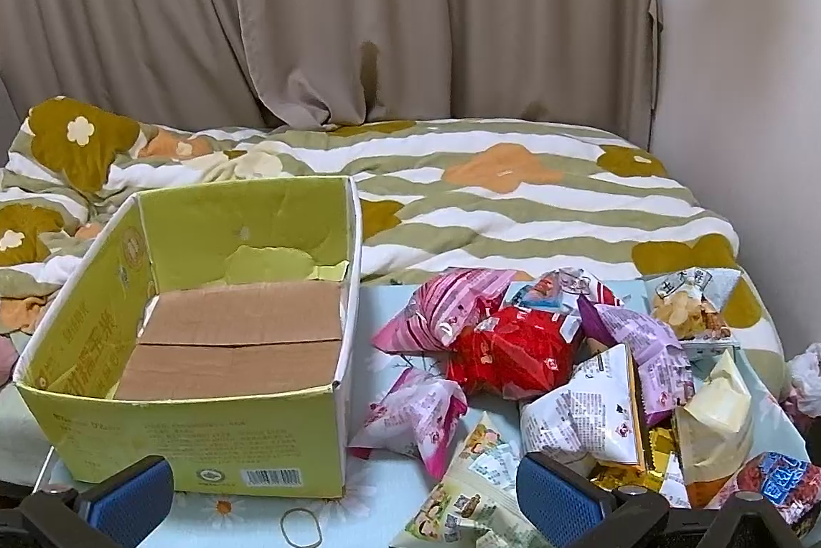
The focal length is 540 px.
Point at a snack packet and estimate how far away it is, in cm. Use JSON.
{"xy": [415, 416], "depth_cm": 37.4}
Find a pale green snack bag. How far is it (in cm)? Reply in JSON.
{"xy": [471, 517], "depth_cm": 31.2}
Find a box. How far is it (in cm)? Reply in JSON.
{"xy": [228, 381], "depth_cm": 49.1}
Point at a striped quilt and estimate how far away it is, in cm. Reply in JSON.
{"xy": [523, 196], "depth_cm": 107.0}
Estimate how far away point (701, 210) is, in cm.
96.7
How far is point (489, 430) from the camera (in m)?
0.358
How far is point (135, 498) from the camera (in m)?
0.114
